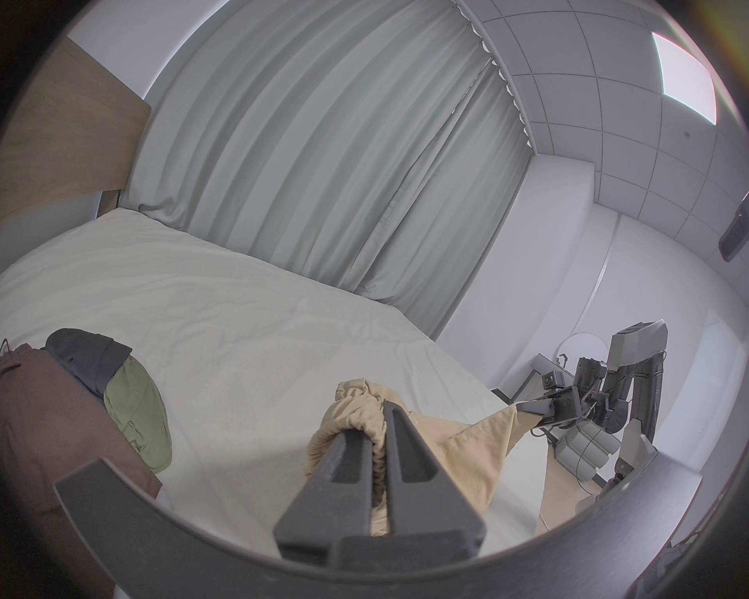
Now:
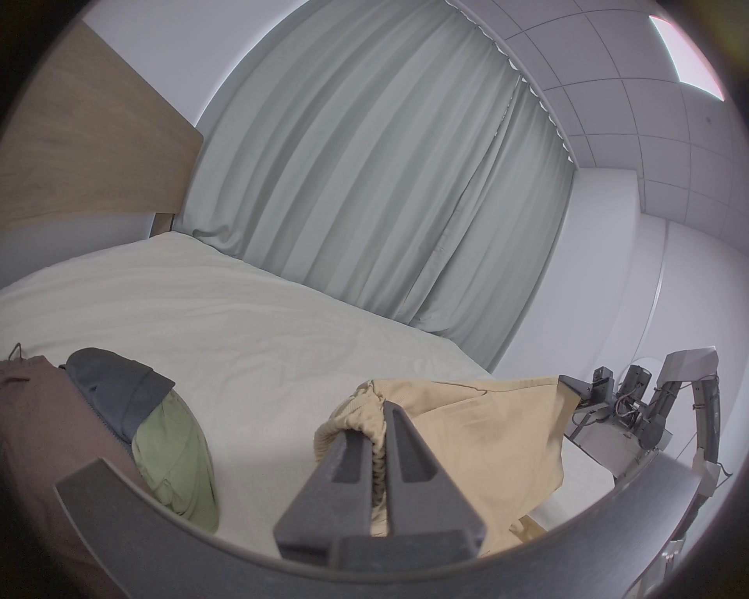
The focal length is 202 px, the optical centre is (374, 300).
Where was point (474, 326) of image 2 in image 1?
[419, 295]
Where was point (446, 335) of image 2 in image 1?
[391, 302]
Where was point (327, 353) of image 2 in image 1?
[267, 318]
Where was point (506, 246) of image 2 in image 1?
[453, 220]
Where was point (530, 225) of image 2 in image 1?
[478, 202]
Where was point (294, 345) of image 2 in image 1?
[235, 312]
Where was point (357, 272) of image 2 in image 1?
[302, 241]
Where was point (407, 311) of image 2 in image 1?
[353, 279]
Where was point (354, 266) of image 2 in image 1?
[299, 235]
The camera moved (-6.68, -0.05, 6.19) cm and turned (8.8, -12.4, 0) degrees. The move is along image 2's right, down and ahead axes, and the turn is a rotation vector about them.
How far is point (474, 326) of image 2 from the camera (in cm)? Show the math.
Match in image 1: (419, 295)
Lens distortion: small
Corrected for the turn = (419, 295) rotated by (-8.8, 12.4, 0) degrees = (469, 327)
Shift in x = 469 - 474 = -5 px, too small to triangulate
Estimated depth: about 164.2 cm
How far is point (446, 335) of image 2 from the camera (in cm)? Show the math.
Match in image 1: (391, 302)
Lens distortion: small
Corrected for the turn = (391, 302) rotated by (-8.8, 12.4, 0) degrees = (437, 334)
Shift in x = 437 - 446 = -9 px, too small to triangulate
Estimated depth: about 154.4 cm
